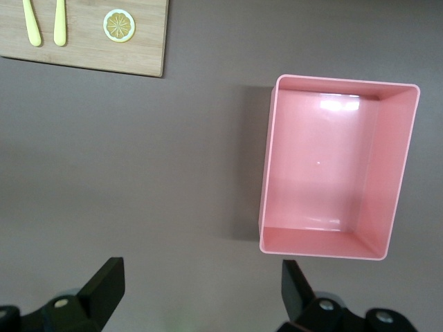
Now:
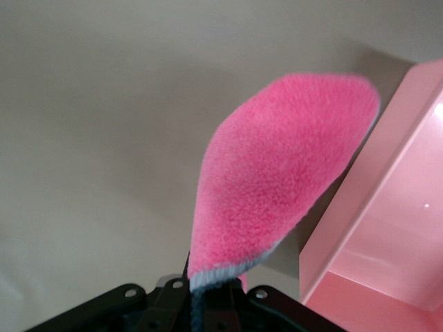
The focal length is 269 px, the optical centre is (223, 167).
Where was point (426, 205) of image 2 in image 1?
[318, 162]
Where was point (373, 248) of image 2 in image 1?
[302, 200]
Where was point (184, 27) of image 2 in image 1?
[140, 103]
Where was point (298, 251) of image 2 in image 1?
[257, 220]
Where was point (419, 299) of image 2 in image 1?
[345, 224]
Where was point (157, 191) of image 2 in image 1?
[152, 210]
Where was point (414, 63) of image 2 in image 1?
[273, 87]
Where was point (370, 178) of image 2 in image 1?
[268, 152]
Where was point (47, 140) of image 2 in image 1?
[67, 200]
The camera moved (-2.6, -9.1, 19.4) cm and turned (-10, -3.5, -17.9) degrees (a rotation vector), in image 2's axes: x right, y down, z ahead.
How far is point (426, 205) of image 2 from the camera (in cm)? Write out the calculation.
In image 1: (318, 162)
Lens distortion: small
Corrected for the turn = (318, 162) rotated by (10, 3.5, 17.9) degrees = (342, 148)
Parallax in x = 342 − 426 = -84 px
Pixels from centre = 342 − 223 = 119 px
Depth = (focal length × move right − pixels from centre × move ahead) ÷ parallax = (269 × (-2.6) − 119 × 19.4) ÷ (-84) = (-699.4 − 2308.6) ÷ (-84) = -3008 ÷ (-84) = 35.8 cm
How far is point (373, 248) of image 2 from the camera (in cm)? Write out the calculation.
In image 1: (302, 200)
Lens distortion: small
Corrected for the turn = (302, 200) rotated by (10, 3.5, 17.9) degrees = (312, 179)
Parallax in y = 179 − 248 = -69 px
Pixels from centre = 179 − 167 = 12 px
Depth = (focal length × move down − pixels from centre × move ahead) ÷ parallax = (269 × (-9.1) − 12 × 19.4) ÷ (-69) = (-2447.9 − 232.8) ÷ (-69) = -2680.7 ÷ (-69) = 38.9 cm
